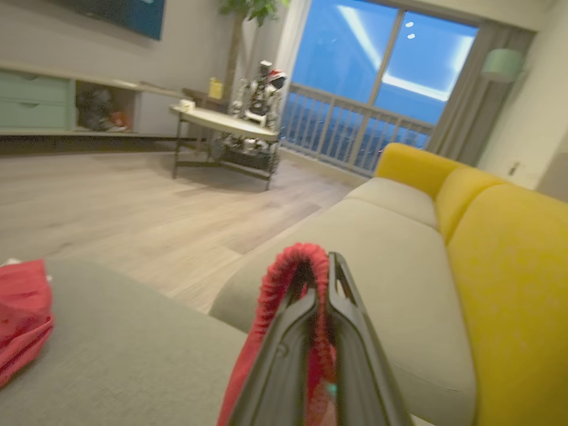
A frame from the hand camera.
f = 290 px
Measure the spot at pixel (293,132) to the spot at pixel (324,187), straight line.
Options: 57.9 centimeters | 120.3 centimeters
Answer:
120.3 centimeters
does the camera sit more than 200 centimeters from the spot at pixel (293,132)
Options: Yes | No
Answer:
Yes
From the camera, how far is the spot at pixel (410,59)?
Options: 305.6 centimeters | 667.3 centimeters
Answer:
305.6 centimeters
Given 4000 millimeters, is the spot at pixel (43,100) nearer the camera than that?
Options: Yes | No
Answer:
Yes
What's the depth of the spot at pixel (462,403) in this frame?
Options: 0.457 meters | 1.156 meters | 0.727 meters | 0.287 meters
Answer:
0.457 meters
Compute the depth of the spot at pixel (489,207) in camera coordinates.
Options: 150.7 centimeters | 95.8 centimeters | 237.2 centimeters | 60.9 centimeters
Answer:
95.8 centimeters
